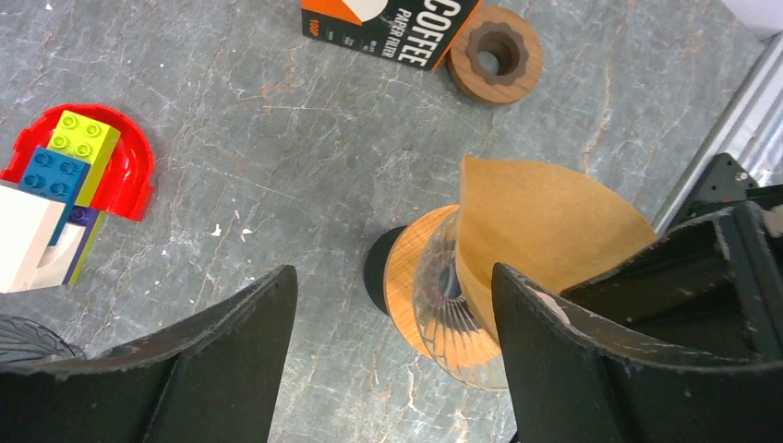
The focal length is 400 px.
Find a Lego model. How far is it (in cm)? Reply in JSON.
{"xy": [77, 179], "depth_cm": 28.2}
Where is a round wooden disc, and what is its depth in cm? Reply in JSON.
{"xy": [493, 92], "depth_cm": 39.4}
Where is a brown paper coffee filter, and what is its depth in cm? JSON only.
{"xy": [572, 245], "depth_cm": 18.7}
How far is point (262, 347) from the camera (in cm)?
11.0
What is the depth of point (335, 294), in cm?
37.2
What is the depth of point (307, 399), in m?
0.361
